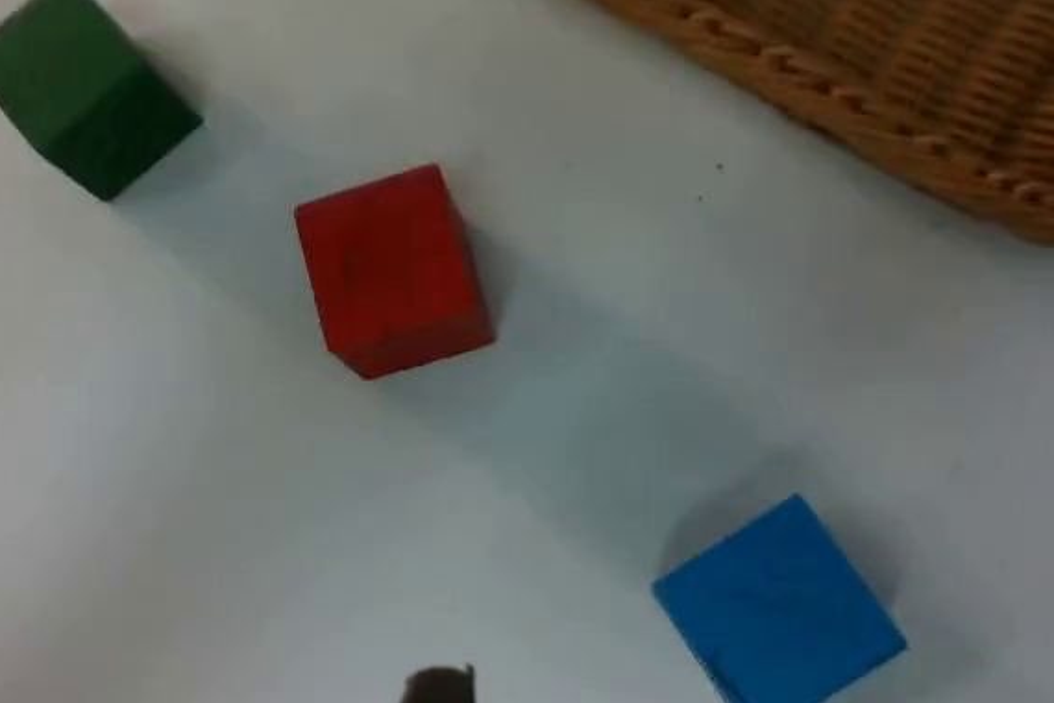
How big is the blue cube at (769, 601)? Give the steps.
True span ≈ 5.0 cm
Edge pixels: (728, 537), (831, 697)
Apparent span = √((831 − 728)² + (697 − 537)²) = 190 px
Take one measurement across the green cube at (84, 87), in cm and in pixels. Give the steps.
True span ≈ 4.7 cm
Edge pixels: (26, 140), (133, 43)
Apparent span = √((133 − 26)² + (140 − 43)²) = 144 px
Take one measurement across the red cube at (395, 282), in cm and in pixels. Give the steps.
True span ≈ 6.2 cm
Edge pixels: (368, 184), (418, 364)
Apparent span = √((418 − 368)² + (364 − 184)²) = 187 px
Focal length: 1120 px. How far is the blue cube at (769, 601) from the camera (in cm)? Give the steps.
Distance from the camera = focal length × true span / apparent span = 1120 × 5.0 / 190 = 29.5 cm
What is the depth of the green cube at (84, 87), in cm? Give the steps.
Distance from the camera = focal length × true span / apparent span = 1120 × 4.7 / 144 = 36.6 cm
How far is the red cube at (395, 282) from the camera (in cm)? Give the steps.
Distance from the camera = focal length × true span / apparent span = 1120 × 6.2 / 187 = 37.1 cm
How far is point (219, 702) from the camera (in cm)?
37.8
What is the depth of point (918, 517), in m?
0.354
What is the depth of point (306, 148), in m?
0.407
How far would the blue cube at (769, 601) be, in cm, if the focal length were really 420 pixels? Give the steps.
Distance from the camera = focal length × true span / apparent span = 420 × 5.0 / 190 = 11.1 cm
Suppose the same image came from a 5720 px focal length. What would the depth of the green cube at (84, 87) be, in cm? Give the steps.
Distance from the camera = focal length × true span / apparent span = 5720 × 4.7 / 144 = 186.7 cm
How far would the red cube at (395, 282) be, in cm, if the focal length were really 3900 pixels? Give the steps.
Distance from the camera = focal length × true span / apparent span = 3900 × 6.2 / 187 = 129.3 cm
